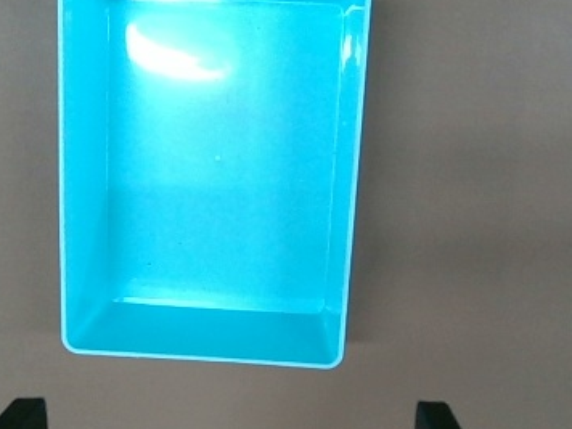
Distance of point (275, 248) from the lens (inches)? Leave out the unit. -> 24.3
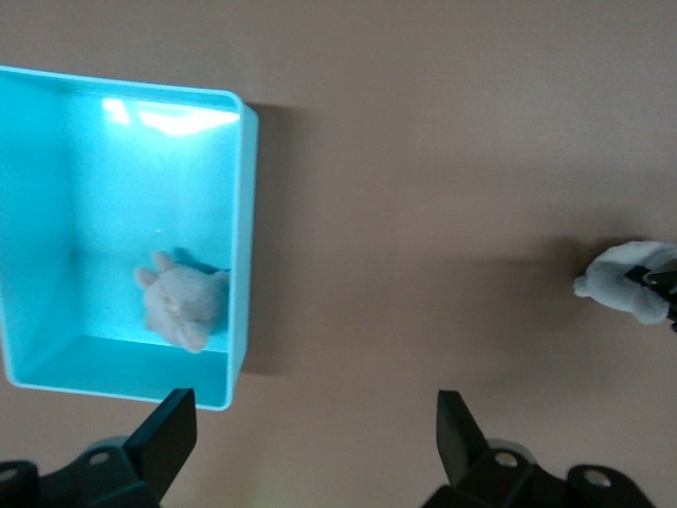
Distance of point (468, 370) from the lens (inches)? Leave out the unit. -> 20.9
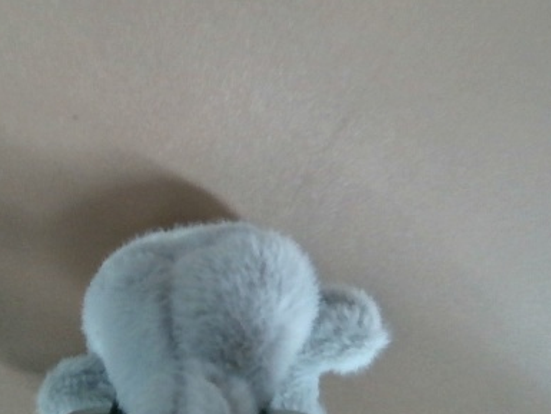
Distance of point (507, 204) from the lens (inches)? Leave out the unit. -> 9.0
